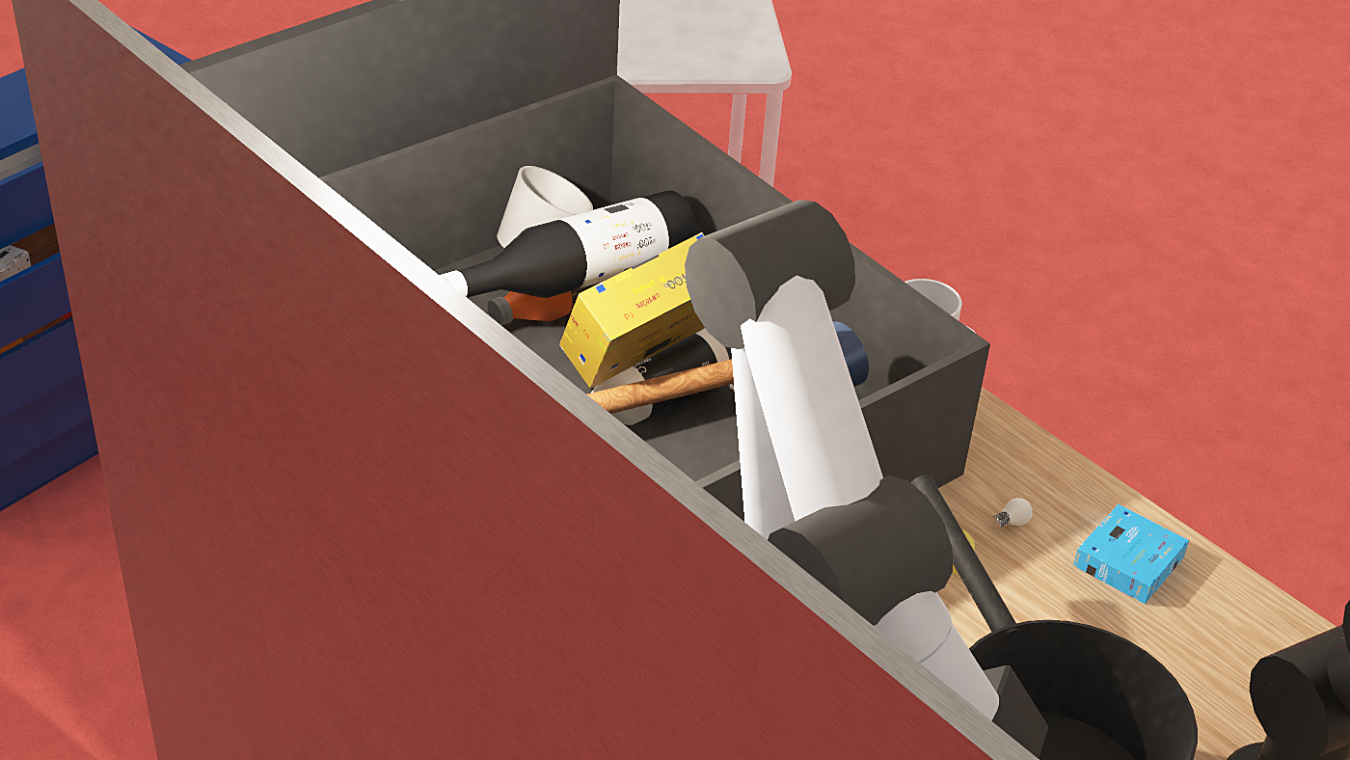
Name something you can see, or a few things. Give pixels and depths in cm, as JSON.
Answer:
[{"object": "box", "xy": [1131, 554], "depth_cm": 177.7}, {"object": "bulb", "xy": [1012, 514], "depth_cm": 181.7}]

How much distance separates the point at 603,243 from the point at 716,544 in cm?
83.2

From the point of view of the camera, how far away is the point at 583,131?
213.5 centimetres

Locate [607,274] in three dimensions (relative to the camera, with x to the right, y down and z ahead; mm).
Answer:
(-71, -112, 1962)

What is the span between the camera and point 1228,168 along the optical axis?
4001mm

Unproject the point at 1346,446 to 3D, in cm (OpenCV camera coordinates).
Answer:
(119.6, 11.8, 330.6)

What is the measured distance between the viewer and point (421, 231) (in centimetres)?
205.9

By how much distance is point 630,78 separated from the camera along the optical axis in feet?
10.687

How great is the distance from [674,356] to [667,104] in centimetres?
224.5

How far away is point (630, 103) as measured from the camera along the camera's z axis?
211.5cm

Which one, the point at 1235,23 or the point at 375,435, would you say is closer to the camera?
the point at 375,435

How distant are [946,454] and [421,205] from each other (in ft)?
2.095

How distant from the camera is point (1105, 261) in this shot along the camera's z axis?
370.6cm

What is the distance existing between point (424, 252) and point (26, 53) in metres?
0.495

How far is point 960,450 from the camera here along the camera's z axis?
6.099 ft

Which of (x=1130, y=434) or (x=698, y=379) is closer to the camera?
(x=698, y=379)

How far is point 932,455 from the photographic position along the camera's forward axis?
182.8 centimetres
